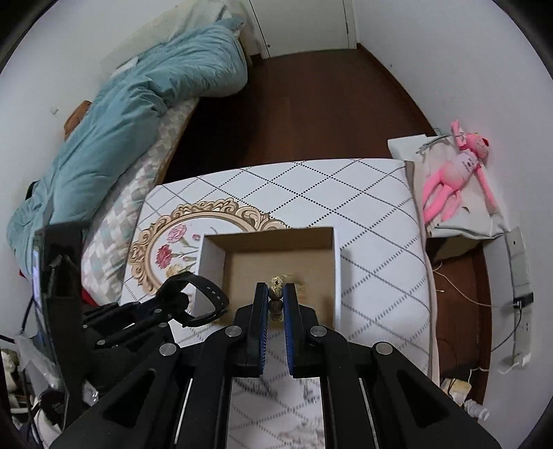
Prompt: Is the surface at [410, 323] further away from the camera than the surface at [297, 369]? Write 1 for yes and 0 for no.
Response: 1

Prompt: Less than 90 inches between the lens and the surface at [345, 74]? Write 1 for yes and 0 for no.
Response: 1

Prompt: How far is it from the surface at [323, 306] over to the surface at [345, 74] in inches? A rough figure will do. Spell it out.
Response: Sixty-four inches

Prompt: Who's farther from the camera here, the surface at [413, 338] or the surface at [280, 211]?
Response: The surface at [280, 211]

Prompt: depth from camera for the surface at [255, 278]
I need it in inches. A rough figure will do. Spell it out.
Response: Twelve inches

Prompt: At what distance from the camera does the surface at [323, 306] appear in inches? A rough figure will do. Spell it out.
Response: Eleven inches

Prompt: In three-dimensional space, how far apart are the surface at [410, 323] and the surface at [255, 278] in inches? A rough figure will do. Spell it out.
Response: Nine inches

